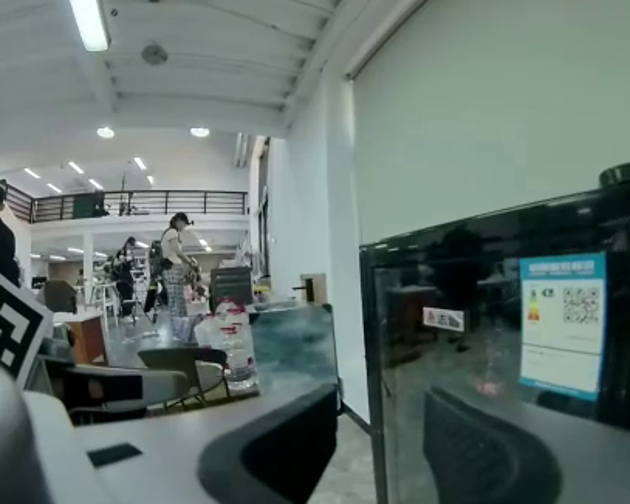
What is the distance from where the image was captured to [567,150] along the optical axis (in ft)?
1.34

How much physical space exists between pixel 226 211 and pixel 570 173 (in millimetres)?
6905

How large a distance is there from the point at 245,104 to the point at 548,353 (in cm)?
310.8

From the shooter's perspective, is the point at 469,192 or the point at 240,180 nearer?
the point at 469,192

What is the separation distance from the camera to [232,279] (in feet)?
9.09

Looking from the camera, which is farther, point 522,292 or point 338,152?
point 338,152

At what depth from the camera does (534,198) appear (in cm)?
52.3

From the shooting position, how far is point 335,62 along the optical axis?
1604 mm

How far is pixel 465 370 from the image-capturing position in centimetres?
18.9

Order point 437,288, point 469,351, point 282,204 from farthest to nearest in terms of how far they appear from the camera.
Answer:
point 282,204, point 437,288, point 469,351

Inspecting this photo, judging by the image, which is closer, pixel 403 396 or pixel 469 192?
pixel 403 396

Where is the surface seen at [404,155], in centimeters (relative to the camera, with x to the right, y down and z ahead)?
(45.0, -52.2, 112.8)

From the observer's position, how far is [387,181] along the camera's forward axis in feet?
4.17

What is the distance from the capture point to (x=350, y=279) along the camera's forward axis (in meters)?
1.53

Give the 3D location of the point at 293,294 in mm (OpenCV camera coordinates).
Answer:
(-235, 444, 2485)

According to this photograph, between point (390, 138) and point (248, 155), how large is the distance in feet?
20.59

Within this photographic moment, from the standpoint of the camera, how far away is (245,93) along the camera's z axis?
90.99 inches

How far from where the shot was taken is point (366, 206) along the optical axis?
1490 millimetres

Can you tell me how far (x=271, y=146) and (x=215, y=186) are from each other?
3.36m

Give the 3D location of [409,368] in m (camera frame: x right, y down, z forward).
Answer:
(0.122, 0.160, 0.275)

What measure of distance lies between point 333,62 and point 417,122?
1.09 meters

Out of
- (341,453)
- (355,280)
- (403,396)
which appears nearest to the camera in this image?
(403,396)

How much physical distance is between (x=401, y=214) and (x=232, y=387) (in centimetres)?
184.5
